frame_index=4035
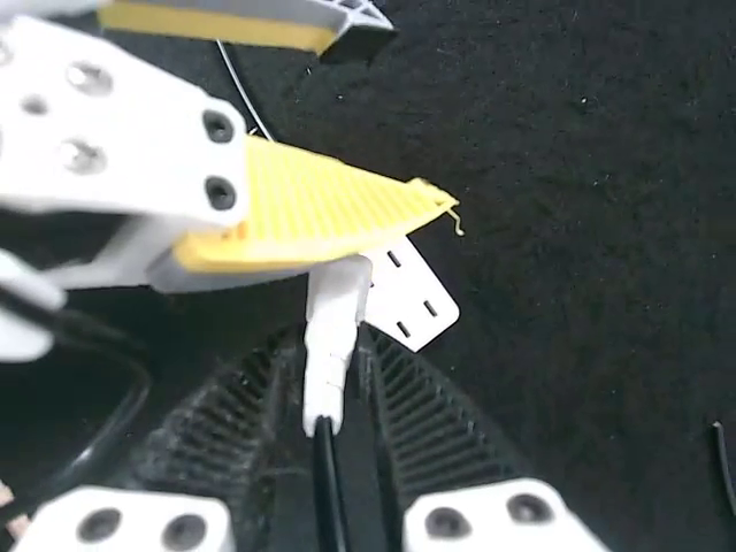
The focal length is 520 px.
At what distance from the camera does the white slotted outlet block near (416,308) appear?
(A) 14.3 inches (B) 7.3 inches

B

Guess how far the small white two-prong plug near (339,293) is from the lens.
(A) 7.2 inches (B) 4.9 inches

B

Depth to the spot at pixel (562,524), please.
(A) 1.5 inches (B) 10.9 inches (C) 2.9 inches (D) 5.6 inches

C

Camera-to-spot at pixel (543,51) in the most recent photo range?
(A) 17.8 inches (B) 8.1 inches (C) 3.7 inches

B

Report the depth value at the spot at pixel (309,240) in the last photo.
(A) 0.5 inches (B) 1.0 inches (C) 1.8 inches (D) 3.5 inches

D

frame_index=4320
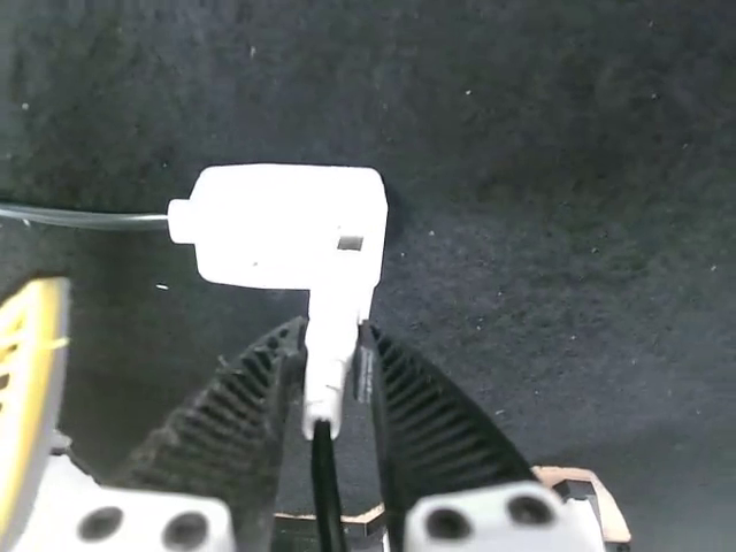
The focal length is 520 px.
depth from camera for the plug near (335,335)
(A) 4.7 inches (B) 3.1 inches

A

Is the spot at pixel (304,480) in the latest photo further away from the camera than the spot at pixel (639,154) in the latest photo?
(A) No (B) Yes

B

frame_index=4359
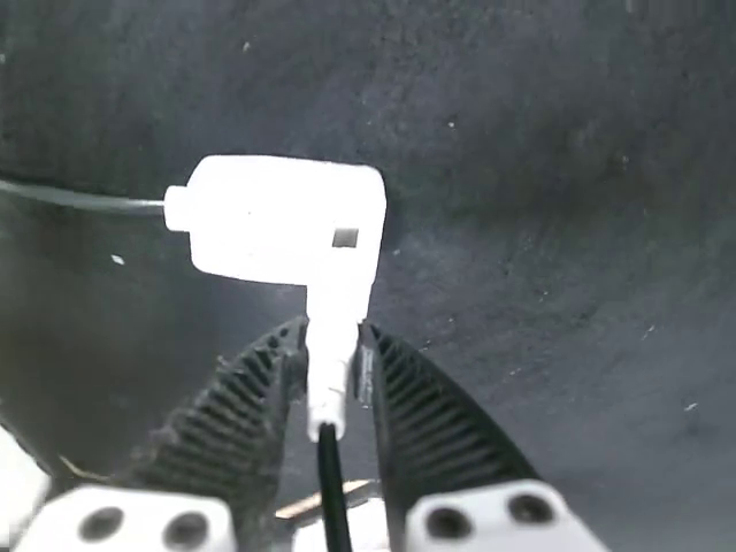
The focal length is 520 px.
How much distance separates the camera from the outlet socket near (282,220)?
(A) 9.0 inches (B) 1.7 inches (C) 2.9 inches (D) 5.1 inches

D

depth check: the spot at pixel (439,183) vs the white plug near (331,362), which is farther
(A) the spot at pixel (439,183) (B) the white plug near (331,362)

A

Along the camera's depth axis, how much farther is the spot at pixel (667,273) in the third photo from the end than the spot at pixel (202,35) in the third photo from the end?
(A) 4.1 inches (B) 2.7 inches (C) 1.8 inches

A

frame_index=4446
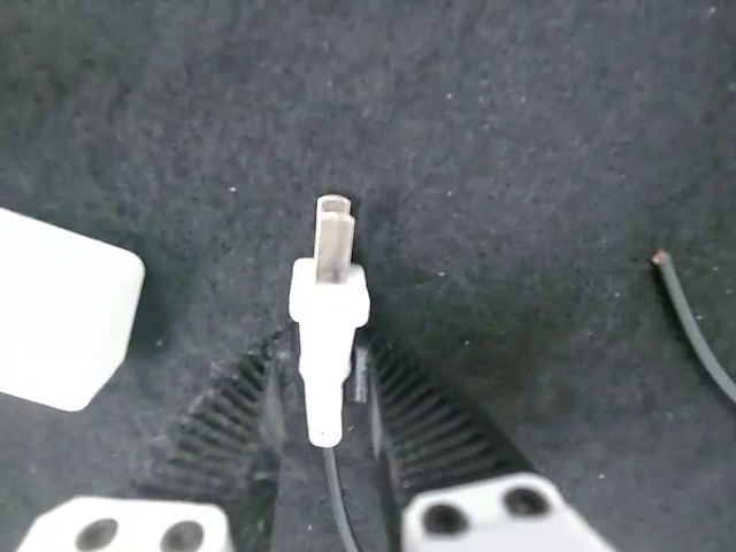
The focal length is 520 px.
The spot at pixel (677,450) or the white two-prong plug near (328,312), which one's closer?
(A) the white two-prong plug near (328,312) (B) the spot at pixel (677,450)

A

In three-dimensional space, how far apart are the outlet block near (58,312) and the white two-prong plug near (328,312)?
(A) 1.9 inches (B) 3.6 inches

A

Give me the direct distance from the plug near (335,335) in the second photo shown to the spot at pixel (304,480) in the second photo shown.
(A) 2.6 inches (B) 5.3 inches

B

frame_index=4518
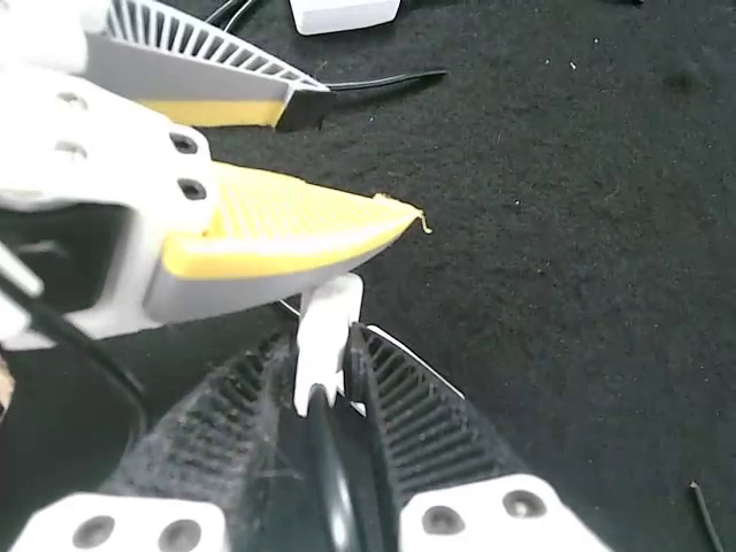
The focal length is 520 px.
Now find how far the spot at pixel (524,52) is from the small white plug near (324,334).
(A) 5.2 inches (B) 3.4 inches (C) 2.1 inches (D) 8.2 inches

D

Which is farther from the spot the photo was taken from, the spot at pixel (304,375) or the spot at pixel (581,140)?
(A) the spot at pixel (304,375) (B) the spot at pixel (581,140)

B

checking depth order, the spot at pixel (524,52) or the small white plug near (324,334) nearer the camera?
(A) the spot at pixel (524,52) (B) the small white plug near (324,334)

B

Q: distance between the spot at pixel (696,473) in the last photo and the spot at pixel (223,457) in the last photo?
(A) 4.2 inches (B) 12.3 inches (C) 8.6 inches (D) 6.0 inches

C

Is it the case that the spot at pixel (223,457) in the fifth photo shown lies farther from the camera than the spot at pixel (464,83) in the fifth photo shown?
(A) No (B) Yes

A

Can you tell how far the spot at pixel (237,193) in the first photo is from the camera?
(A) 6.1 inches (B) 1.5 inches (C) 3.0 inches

C

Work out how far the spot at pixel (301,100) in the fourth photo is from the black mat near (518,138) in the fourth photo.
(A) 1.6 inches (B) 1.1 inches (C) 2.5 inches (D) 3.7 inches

A

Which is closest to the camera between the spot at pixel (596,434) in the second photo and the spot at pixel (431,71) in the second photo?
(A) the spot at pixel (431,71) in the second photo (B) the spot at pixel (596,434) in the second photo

A

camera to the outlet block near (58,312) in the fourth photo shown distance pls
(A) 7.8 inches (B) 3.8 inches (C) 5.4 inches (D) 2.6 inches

B

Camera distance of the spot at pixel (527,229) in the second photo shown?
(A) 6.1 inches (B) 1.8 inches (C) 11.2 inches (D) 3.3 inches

A

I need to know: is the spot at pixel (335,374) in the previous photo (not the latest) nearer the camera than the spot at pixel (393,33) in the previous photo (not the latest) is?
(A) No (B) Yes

A

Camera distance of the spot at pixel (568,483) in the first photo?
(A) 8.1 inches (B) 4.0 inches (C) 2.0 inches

A

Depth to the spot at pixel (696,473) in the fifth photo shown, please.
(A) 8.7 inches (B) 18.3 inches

A

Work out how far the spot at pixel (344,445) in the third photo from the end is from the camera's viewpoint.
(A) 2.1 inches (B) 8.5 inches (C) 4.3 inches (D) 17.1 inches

B

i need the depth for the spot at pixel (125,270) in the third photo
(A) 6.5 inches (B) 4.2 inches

A

